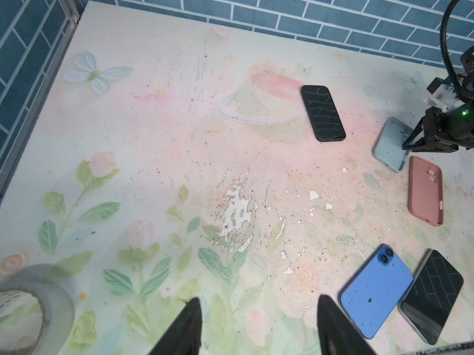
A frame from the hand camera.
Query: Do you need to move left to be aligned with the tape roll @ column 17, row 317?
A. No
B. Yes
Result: B.
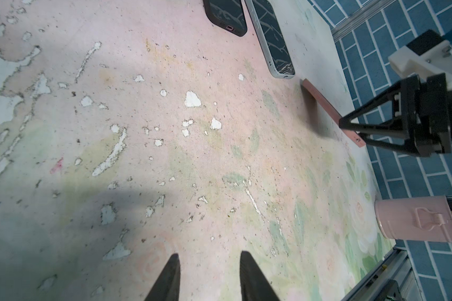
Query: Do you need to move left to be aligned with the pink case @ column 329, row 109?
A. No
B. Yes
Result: A.
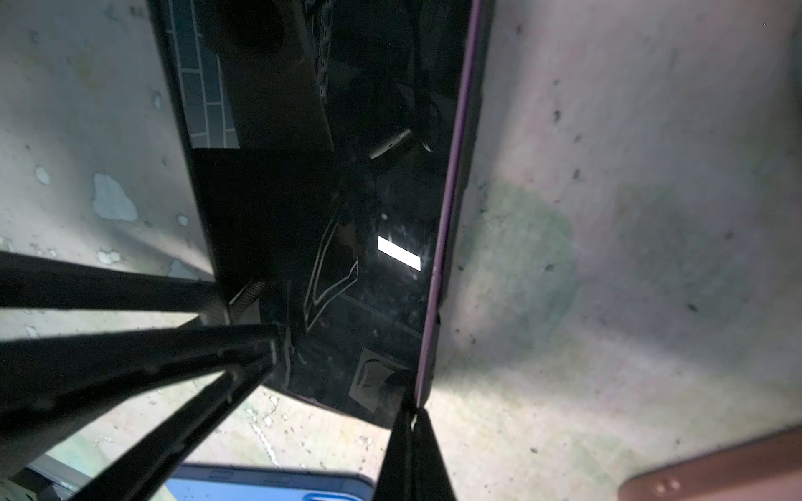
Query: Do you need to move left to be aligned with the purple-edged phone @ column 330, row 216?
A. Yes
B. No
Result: A.
